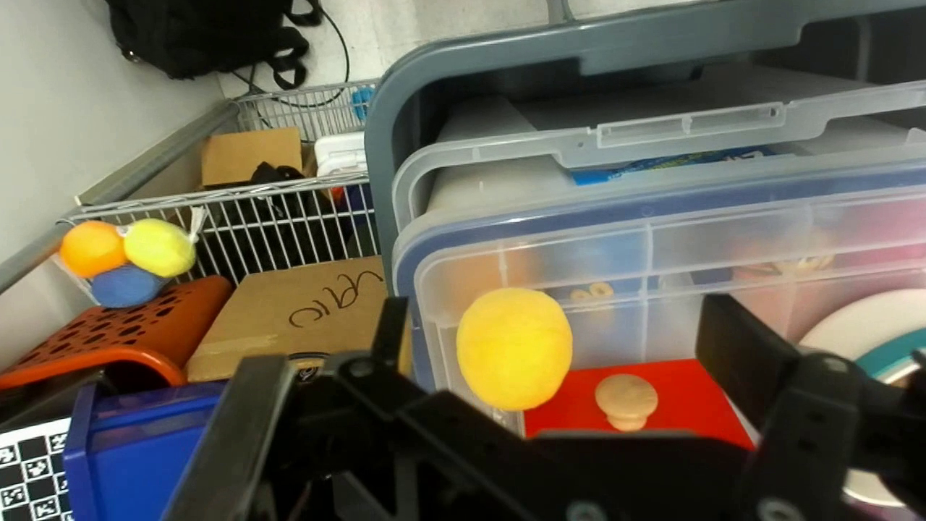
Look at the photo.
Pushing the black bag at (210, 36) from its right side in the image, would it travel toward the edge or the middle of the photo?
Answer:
the edge
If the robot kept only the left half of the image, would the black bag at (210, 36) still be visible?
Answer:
yes
